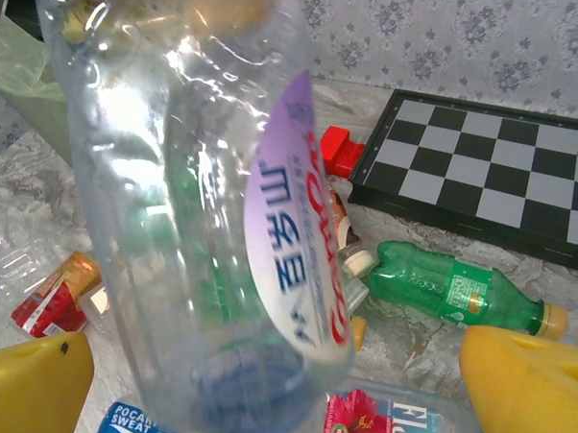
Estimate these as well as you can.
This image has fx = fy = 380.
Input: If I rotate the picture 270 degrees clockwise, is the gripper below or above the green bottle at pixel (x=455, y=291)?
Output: below
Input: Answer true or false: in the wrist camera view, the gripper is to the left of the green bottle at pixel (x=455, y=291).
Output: true
